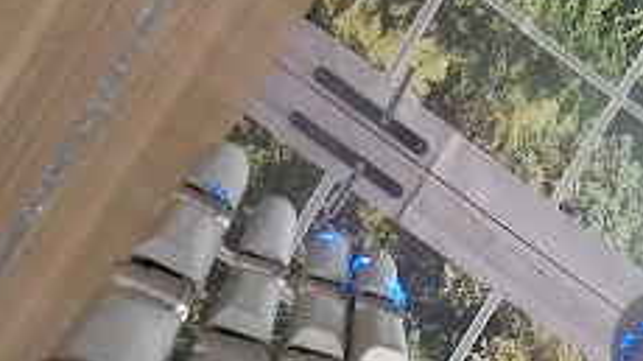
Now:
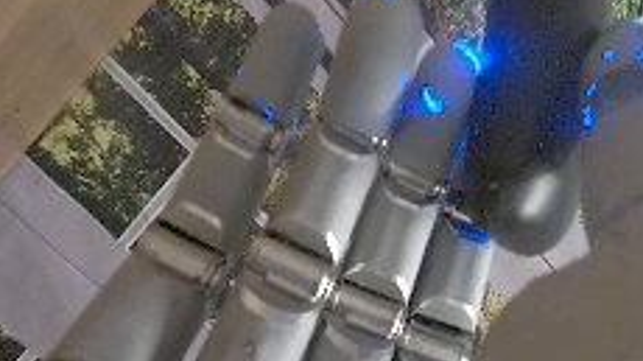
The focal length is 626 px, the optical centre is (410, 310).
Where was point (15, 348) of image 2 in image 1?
out of view
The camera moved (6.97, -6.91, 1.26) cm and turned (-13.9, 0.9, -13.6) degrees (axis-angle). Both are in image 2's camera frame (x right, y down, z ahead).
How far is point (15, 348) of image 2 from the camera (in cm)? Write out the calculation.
Match in image 1: out of view, so can't triangulate
Depth ≈ 62.5 cm
